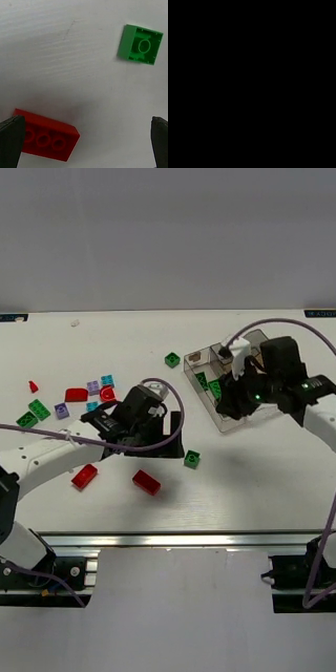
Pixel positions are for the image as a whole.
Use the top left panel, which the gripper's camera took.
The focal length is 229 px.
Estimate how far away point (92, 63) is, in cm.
22.5
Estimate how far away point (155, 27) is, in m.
0.235
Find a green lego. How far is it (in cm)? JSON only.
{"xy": [140, 44], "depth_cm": 21.9}
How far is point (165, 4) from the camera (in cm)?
23.0
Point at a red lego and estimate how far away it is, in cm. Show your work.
Position in the image: (50, 139)
Edges: (37, 155), (48, 118)
Span in the image = sqrt((48 - 37)^2 + (155 - 118)^2) = 39 px
Actual span ≈ 3.6 cm
Distance from the camera = focal length * actual span / span in the image = 229 * 3.6 / 39 = 21.1 cm
